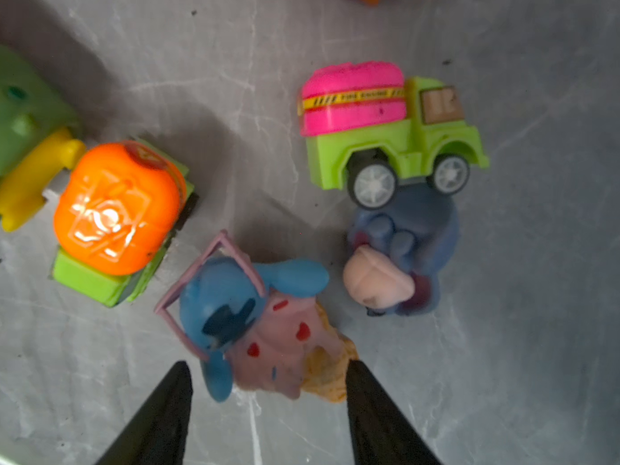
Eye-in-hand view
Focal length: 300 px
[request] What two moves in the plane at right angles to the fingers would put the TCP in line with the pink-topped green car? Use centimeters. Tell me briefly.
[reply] Move 3.2cm right and 6.8cm up.
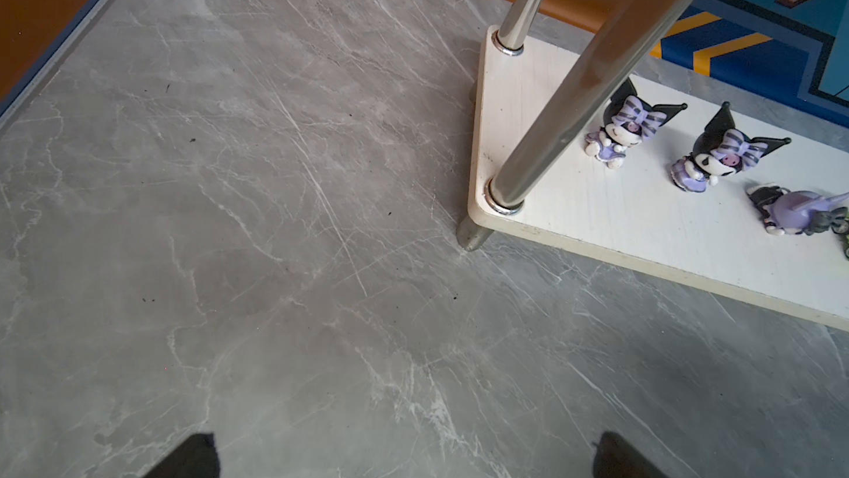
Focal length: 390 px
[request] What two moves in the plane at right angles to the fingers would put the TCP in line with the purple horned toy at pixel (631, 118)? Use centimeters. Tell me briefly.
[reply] Move 15.8cm right and 3.0cm up.
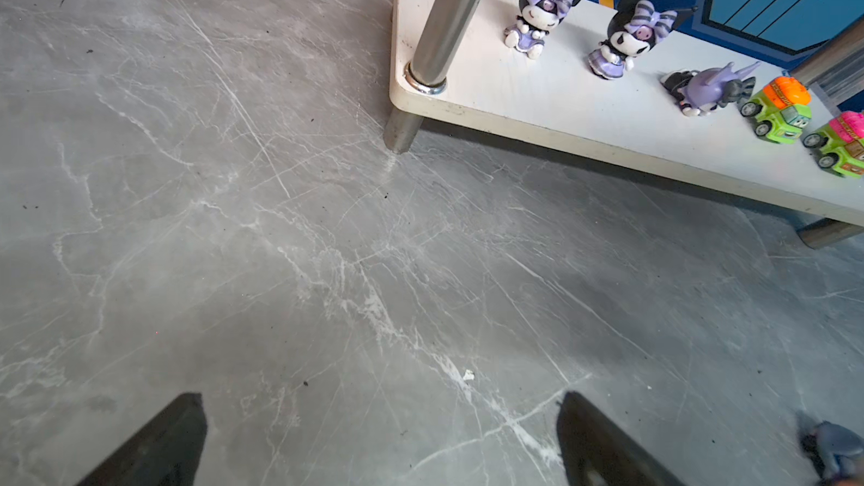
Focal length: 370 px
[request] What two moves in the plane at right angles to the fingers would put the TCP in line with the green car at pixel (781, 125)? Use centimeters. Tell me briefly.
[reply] Move 34.7cm right and 0.2cm up.
